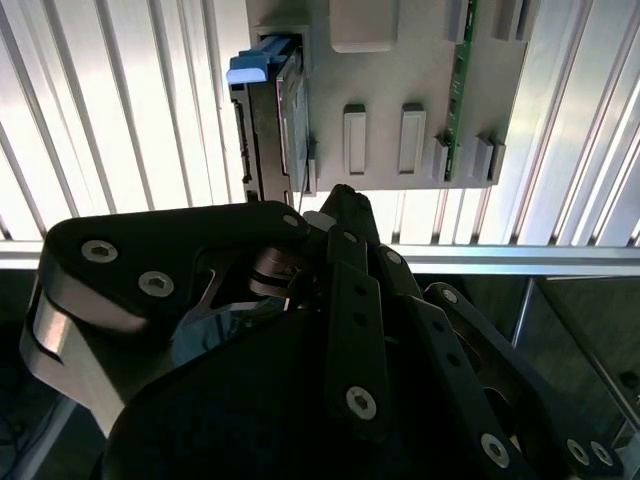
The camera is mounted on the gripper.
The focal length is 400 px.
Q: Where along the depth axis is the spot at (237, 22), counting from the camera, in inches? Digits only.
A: 12
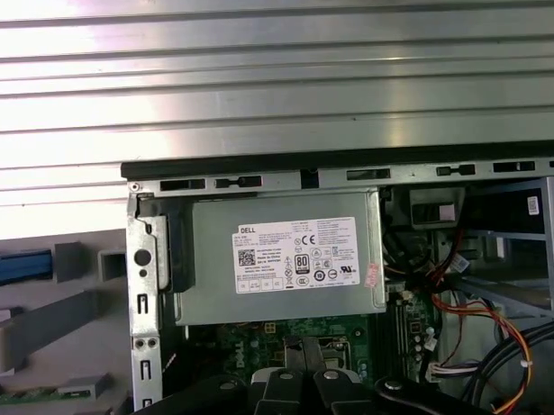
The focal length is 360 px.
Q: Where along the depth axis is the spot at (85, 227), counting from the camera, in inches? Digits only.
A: 15
